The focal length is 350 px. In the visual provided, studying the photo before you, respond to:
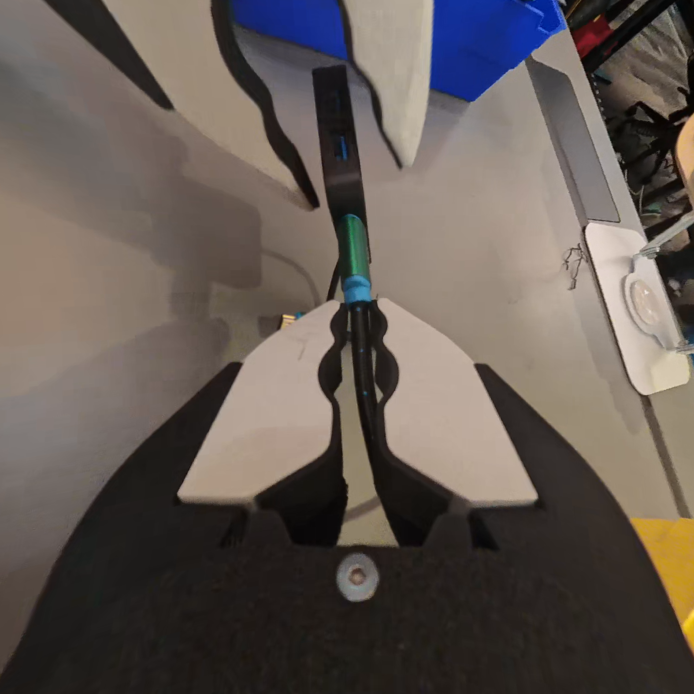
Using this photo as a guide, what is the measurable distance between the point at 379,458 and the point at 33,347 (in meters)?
0.19

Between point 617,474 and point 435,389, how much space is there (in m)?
0.40

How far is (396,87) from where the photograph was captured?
10.3 centimetres

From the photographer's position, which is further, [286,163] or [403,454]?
[286,163]

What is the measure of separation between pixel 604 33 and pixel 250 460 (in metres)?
2.84

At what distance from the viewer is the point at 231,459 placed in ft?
0.23

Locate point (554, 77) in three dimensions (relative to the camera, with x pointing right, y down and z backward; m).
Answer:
(0.314, -0.408, -0.504)

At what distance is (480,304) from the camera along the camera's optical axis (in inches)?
12.75

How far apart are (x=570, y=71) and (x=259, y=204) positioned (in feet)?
2.02

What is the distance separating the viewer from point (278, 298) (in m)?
0.24

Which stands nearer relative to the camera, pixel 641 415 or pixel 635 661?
pixel 635 661

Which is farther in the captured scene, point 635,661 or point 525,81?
point 525,81

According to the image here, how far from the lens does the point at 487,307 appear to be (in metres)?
0.33

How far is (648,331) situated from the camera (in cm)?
44.2

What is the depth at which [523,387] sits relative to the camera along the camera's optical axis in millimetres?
325

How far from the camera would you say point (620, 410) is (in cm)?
38.8

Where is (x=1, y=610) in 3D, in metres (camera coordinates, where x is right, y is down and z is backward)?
(-0.140, 0.107, -0.156)
